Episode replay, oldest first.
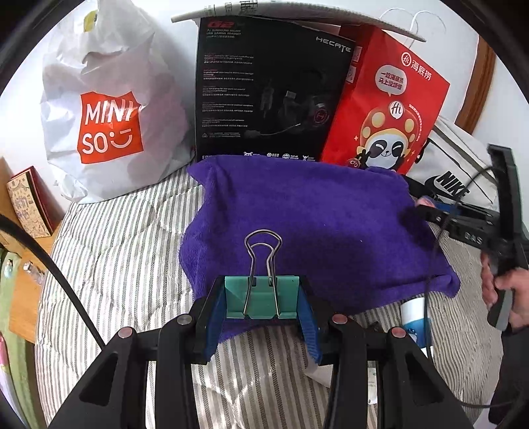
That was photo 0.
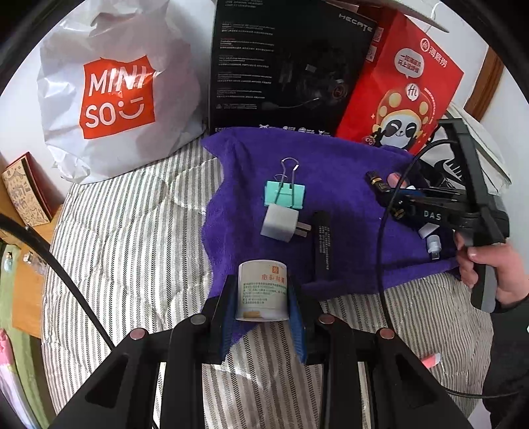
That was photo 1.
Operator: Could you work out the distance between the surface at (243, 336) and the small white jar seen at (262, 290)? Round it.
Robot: The real-world distance between the surface at (243, 336) and the small white jar seen at (262, 290) is approximately 8 cm.
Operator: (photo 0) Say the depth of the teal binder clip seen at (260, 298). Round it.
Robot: The depth of the teal binder clip seen at (260, 298) is 11 cm.
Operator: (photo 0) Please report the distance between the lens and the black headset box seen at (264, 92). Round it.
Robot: The camera depth at the black headset box seen at (264, 92) is 23 cm.
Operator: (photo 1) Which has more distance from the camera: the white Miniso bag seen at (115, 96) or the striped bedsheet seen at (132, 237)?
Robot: Of the striped bedsheet seen at (132, 237) and the white Miniso bag seen at (115, 96), the more distant from the viewpoint is the striped bedsheet.
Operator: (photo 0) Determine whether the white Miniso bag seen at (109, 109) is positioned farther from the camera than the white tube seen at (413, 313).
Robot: no
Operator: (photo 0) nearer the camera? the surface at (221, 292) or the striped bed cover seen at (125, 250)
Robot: When the surface at (221, 292) and the striped bed cover seen at (125, 250) are compared by distance to the camera, the closer is the surface at (221, 292).
